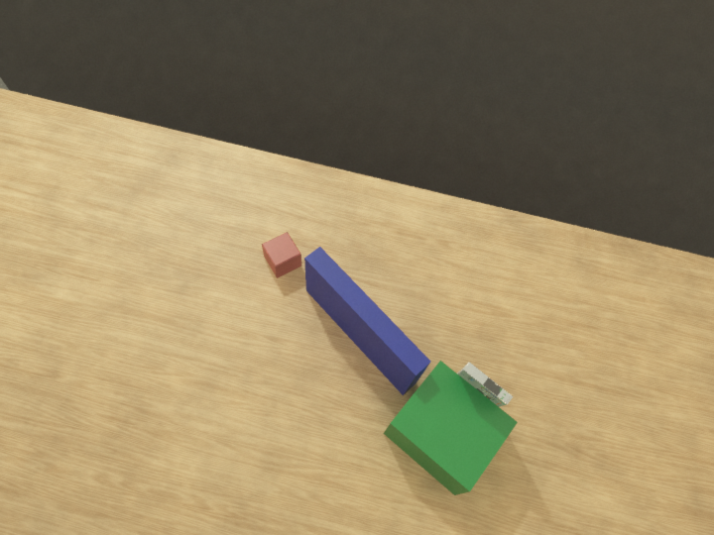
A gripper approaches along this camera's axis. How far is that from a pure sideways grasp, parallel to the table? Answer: About 64 degrees
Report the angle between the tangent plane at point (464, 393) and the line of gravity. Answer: About 90 degrees
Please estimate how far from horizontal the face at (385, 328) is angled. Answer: About 0 degrees
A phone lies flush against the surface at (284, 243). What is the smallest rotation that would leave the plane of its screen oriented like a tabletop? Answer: About 0 degrees
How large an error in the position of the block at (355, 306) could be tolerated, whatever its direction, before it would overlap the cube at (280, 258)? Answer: About 4 cm
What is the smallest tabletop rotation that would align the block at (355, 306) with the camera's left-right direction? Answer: About 48 degrees
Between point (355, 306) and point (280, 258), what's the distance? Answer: About 16 cm
